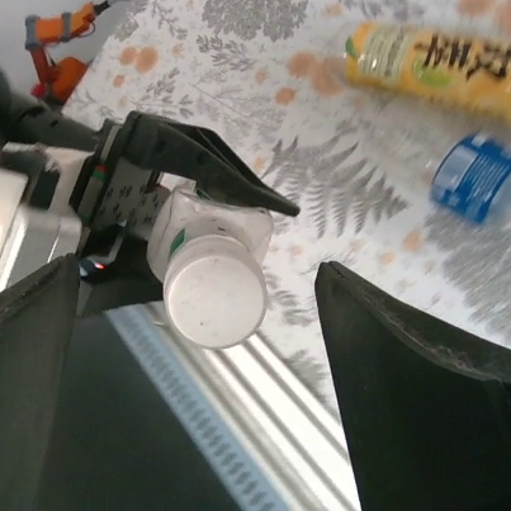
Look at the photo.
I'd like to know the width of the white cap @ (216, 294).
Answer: Roughly 0.038m.
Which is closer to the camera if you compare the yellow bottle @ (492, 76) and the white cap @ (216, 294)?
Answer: The white cap is nearer the lens.
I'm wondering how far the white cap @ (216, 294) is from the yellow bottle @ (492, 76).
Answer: roughly 0.319m
